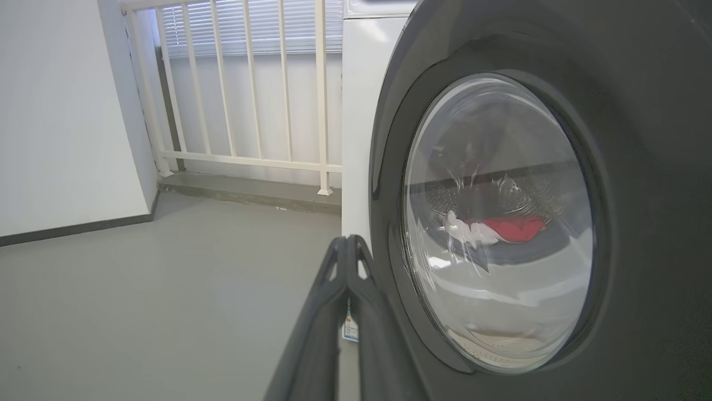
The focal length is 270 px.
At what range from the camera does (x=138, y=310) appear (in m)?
0.724

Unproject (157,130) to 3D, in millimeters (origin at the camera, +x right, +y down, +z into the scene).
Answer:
(-962, -304, 1331)

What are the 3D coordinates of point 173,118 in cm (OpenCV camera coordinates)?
(-87.8, -35.7, 132.8)

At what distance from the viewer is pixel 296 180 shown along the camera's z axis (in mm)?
1405

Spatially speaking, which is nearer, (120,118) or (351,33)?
(351,33)

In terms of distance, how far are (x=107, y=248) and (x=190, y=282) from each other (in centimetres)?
43.9

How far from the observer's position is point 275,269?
0.912 m

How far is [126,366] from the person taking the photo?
57.5 centimetres

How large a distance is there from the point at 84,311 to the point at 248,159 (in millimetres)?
815

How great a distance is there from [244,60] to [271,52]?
0.149m

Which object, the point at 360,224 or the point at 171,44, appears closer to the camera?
the point at 360,224

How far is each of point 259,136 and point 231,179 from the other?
0.373 metres

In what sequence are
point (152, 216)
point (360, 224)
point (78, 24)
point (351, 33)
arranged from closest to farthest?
1. point (351, 33)
2. point (360, 224)
3. point (78, 24)
4. point (152, 216)

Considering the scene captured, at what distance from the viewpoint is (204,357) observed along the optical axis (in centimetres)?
60.9

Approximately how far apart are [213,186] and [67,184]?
1.841ft

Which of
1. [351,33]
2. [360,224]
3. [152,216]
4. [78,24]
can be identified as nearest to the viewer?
[351,33]

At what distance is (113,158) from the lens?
3.677ft

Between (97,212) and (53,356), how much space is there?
78.1 centimetres

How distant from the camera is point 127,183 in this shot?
117.1 centimetres

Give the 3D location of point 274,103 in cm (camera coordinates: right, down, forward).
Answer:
(-34.0, -38.3, 118.7)

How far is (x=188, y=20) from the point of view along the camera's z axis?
1.057m

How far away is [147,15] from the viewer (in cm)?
110.4
